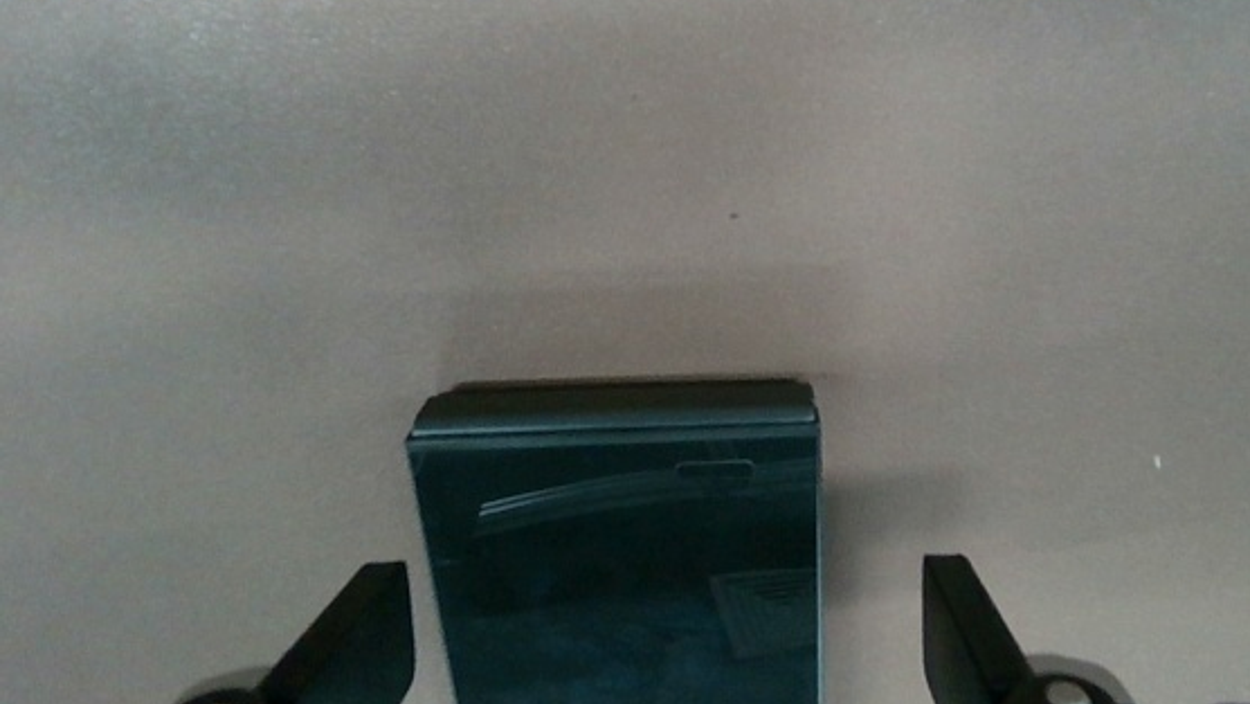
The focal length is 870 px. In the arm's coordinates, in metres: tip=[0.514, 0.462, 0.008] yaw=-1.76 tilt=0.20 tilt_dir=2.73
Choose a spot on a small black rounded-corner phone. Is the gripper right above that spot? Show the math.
Small black rounded-corner phone: pixel (623, 581)
Spot straight below the gripper: (667, 574)
Offset right in the picture ≈ -0.006 m
Offset up in the picture ≈ 0.006 m
Picture right, in the arm's axes = (cos(yaw), sin(yaw)) = (cos(-1.76), sin(-1.76)) = (-0.188, -0.982)
Picture up, in the arm's axes = (-sin(yaw), cos(yaw)) = (0.982, -0.188)
Move = offset right * picture right + offset up * picture up = -0.006 * (-0.188, -0.982) + 0.006 * (0.982, -0.188) = (0.007, 0.005) m
Goal = tip + move = (0.514, 0.462) + (0.007, 0.005) = (0.521, 0.467) m
Distance to move = sqrt(0.007^2 + 0.005^2) = 0.009 m
Lined up (within 0.02 m)? 0.009 < 0.02, so yes
